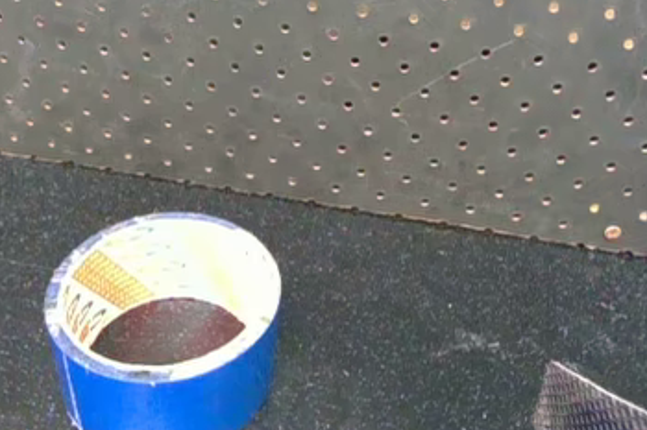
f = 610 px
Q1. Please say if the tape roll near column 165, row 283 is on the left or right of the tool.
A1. left

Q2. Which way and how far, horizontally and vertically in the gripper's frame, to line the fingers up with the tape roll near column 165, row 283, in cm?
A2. left 4.7 cm, then down 9.9 cm

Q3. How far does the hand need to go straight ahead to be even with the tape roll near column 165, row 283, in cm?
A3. around 15.5 cm

